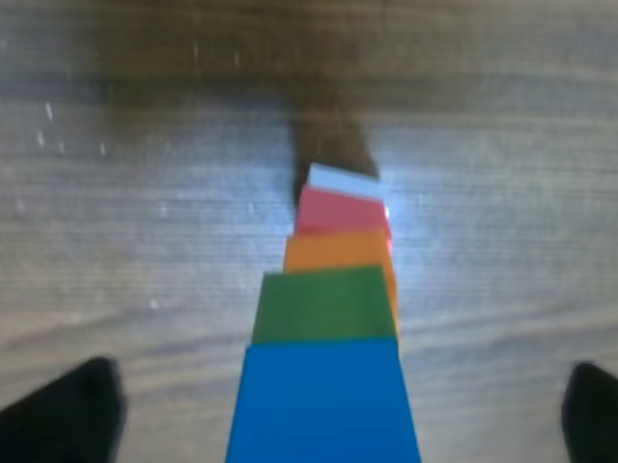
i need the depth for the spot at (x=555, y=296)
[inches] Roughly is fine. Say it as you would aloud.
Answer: eight inches
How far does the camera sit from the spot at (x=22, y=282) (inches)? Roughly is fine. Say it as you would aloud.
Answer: eight inches
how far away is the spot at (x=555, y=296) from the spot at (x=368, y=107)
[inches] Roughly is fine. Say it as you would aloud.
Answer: four inches
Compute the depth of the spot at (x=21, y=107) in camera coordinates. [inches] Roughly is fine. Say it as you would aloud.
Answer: seven inches
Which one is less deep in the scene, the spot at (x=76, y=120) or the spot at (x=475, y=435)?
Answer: the spot at (x=76, y=120)
